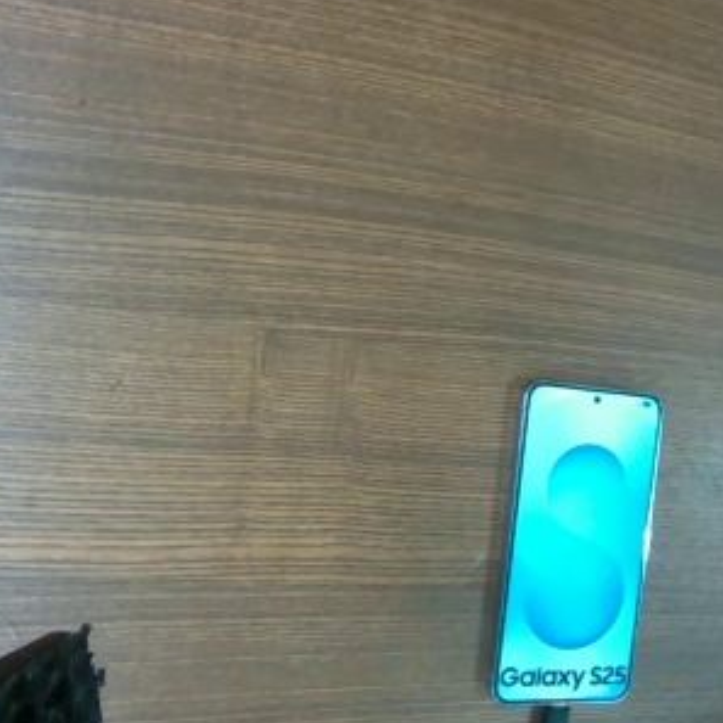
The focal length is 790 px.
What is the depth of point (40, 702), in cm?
8.3
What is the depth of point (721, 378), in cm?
39.7
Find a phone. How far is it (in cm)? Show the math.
Pixel: (590, 439)
Edge pixels: (562, 698), (595, 389)
Size in pixels = √((595 − 562)² + (698 − 389)²) = 311 px
True size ≈ 14.4 cm
Distance = focal length × true size ÷ size in pixels = 790 × 14.4 ÷ 311 = 36.6 cm
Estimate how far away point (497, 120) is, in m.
0.350
